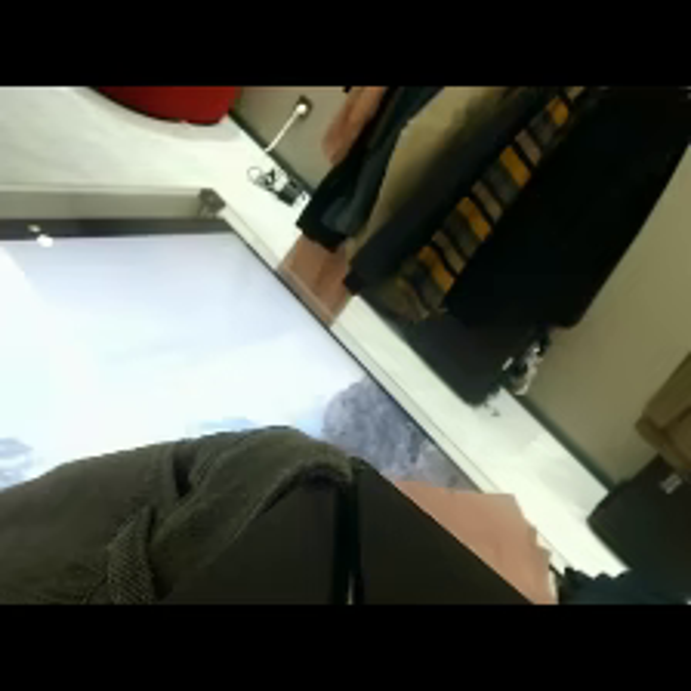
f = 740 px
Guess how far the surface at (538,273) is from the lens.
1.47 m from the camera.
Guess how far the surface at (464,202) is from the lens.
1.30 m from the camera.
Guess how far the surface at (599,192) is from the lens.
1.37 m from the camera.
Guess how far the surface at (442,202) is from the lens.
1.28 m from the camera.
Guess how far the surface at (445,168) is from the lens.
1.27 m from the camera.
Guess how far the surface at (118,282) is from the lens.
1.05 m from the camera.
